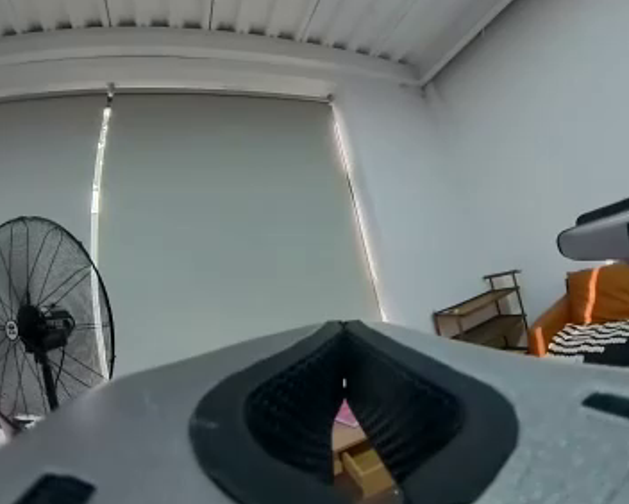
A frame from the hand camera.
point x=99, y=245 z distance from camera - 1.38 meters
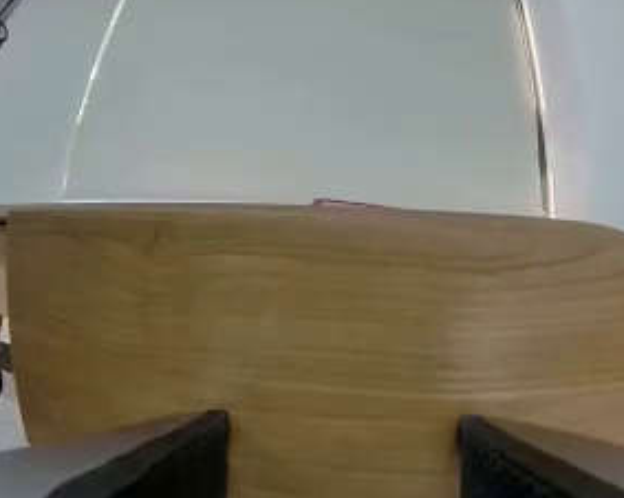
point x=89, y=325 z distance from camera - 0.31 meters
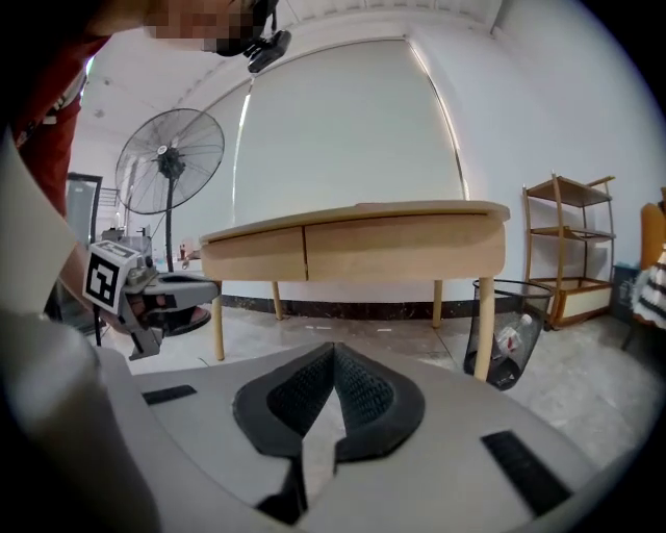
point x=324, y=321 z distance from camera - 0.81 meters
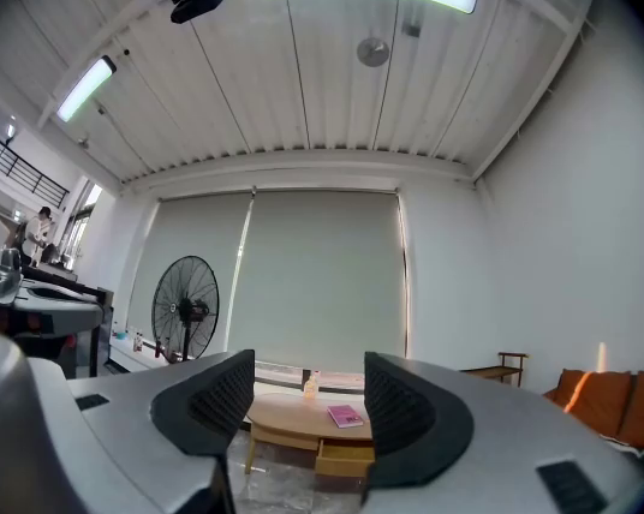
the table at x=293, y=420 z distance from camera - 0.85 meters
